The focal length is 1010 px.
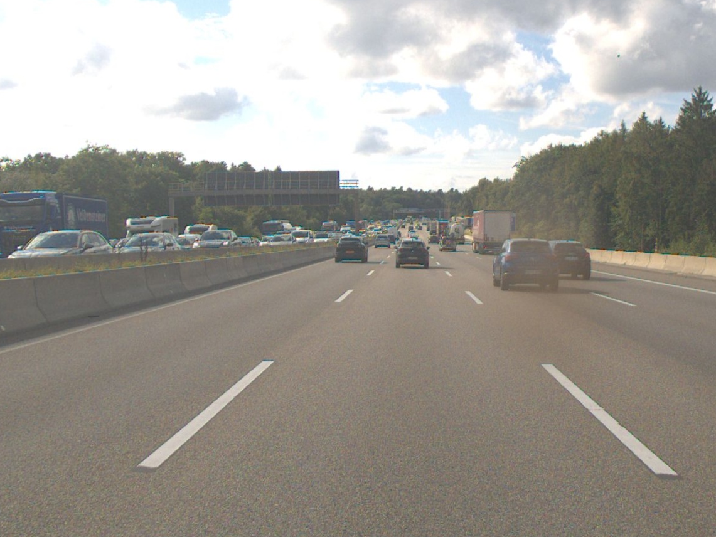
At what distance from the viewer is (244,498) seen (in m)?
6.16

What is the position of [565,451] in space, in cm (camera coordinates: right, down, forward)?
(152, 129, 740)

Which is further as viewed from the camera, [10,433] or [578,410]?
[578,410]

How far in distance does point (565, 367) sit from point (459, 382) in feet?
5.93

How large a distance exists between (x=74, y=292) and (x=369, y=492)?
13.9 m

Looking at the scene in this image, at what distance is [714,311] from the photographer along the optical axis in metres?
22.0

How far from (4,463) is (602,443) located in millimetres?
4297

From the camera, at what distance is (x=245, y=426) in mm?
8356

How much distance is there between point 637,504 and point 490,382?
516cm

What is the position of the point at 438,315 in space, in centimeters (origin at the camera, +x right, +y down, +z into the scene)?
(166, 91, 2061)

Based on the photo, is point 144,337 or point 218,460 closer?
point 218,460

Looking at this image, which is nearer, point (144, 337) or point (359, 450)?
point (359, 450)

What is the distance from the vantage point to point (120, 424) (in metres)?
8.56

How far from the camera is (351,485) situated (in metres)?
6.43

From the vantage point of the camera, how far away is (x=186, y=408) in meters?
9.28

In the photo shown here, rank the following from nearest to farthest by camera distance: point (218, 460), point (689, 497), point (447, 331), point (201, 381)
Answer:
point (689, 497) → point (218, 460) → point (201, 381) → point (447, 331)

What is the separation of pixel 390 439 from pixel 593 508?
2.34m

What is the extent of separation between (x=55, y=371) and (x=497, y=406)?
5410mm

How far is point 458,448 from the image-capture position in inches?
297

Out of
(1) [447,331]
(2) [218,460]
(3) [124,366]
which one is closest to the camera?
(2) [218,460]

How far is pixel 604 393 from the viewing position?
33.1ft

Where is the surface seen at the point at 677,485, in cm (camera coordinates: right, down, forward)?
(200, 130, 626)

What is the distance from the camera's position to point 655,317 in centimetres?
2023
